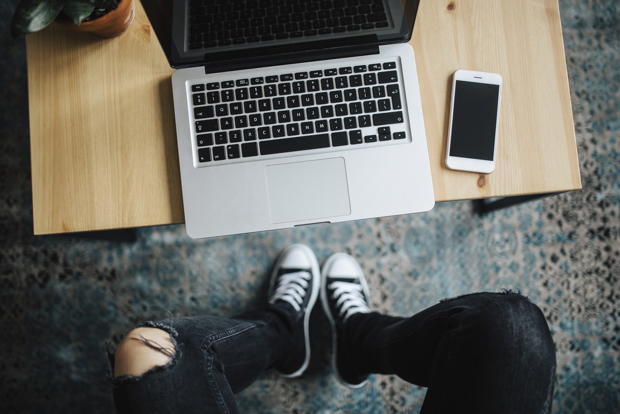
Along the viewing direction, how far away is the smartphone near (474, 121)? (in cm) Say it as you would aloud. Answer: fifty-nine centimetres
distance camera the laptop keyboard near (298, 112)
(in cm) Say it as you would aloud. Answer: fifty-eight centimetres
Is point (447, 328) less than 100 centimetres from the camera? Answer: yes
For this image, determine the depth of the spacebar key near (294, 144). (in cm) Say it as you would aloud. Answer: fifty-eight centimetres
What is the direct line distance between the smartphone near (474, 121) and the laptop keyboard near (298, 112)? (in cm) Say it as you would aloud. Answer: twenty-three centimetres
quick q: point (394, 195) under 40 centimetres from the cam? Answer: no
